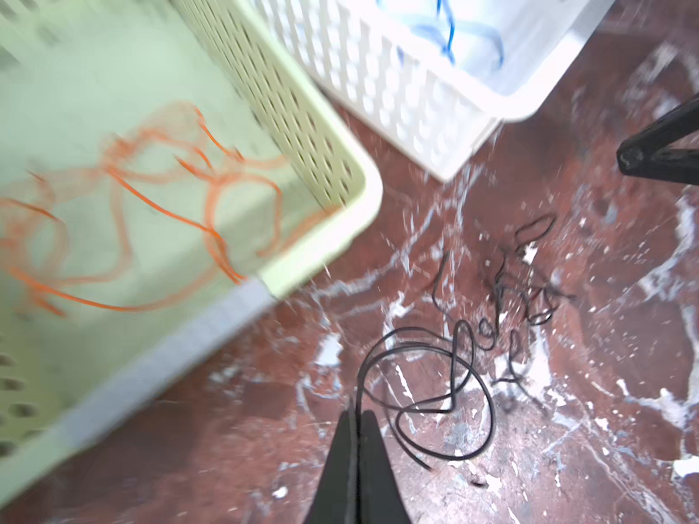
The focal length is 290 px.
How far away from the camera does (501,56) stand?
24.5cm

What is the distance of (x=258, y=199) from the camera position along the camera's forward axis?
20.8 centimetres

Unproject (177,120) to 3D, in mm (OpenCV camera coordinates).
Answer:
(-126, -97, 220)

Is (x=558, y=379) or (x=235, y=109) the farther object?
(x=235, y=109)

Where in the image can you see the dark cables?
(463, 354)

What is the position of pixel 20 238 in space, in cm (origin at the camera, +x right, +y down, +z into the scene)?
(-21.1, -1.4, 19.7)

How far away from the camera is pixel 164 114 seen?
221 millimetres

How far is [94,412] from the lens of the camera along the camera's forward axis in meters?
0.103

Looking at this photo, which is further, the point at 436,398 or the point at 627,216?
the point at 627,216

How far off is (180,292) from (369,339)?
0.410ft

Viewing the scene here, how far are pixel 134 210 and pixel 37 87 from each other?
0.401 feet

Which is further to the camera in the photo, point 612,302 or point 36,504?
point 612,302

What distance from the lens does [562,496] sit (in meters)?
0.176

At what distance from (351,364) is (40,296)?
0.647ft

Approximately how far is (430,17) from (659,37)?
0.220 meters

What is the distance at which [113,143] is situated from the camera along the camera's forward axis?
0.703ft

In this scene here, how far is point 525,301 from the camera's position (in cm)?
20.2

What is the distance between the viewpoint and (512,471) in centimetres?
17.8
